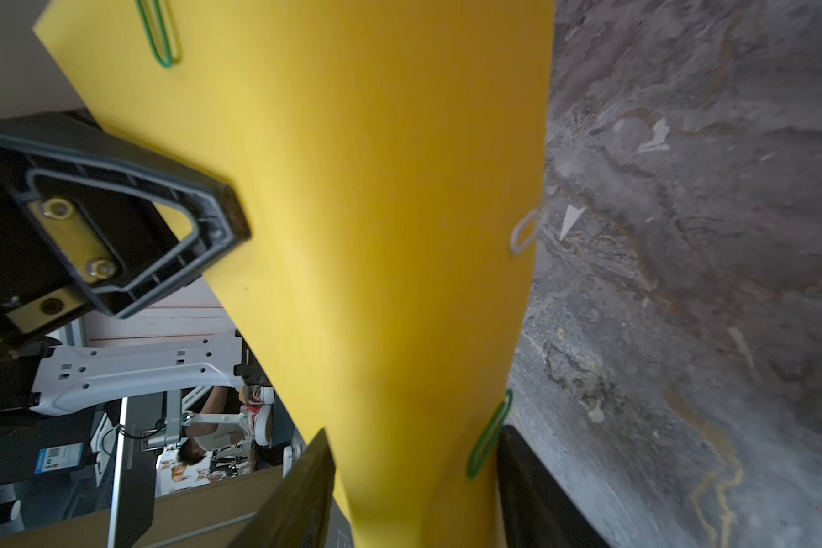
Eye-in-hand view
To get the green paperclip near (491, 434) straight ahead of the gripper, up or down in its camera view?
up
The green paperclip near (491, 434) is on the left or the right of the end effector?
right
